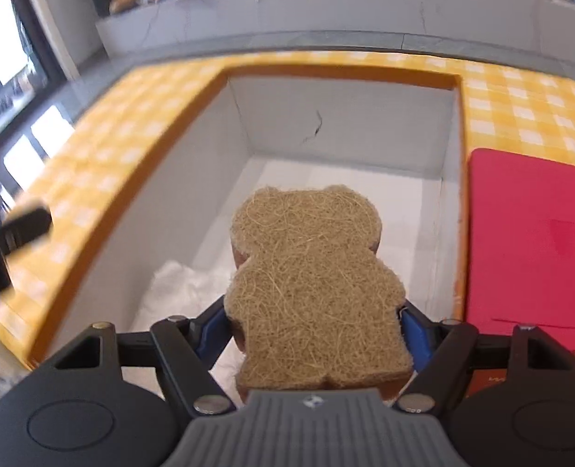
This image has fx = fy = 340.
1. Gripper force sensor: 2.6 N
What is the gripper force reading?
The gripper force reading is 2.6 N.
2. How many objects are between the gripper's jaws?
One
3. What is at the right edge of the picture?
A red, box-like object
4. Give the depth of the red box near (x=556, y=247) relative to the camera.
About 5.1 inches.
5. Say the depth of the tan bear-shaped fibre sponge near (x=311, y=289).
About 4.5 inches.
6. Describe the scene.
A black gripper is around a tan-brown, bear-shaped item over an open box with a white interior and brown edges. The box sits on a yellow-and-white checked cloth, with a red box-like object to its right. Some crumpled white material lies inside the box.
